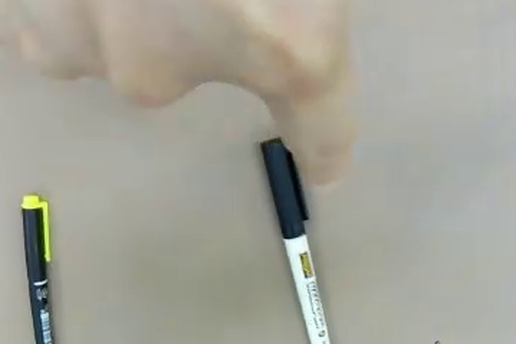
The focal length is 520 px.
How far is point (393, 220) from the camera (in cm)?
27.5
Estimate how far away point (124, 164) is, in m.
0.262
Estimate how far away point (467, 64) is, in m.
0.251
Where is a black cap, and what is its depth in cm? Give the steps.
Pixel: (280, 189)
Edges: (273, 138), (297, 234)
Size in the image = sqrt((297 - 273)**2 + (234 - 138)**2) = 99 px
Physical size ~ 5.1 cm
Depth = focal length * physical size / size in the image = 520 * 5.1 / 99 = 26.8 cm
